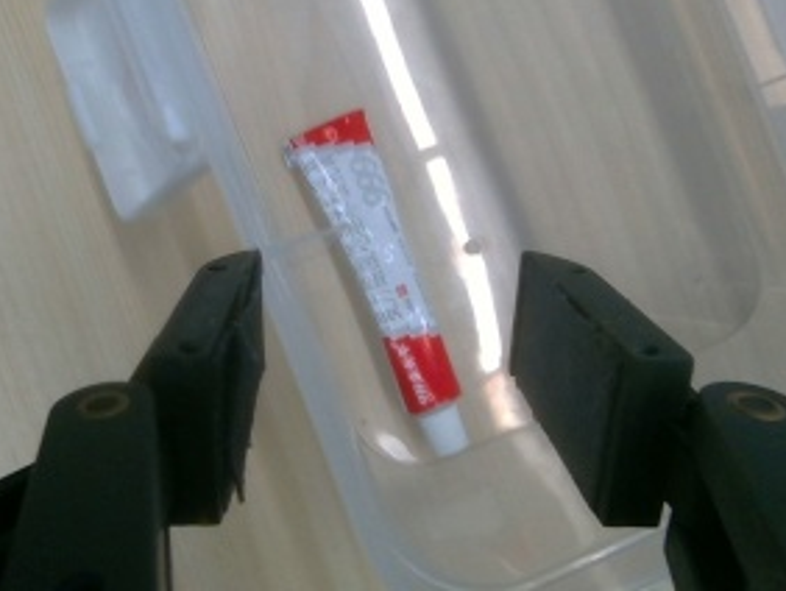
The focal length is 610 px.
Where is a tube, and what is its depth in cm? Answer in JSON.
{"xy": [333, 151], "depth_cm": 22.0}
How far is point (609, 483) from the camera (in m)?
0.075
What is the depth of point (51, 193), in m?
0.228
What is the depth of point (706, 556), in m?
0.065
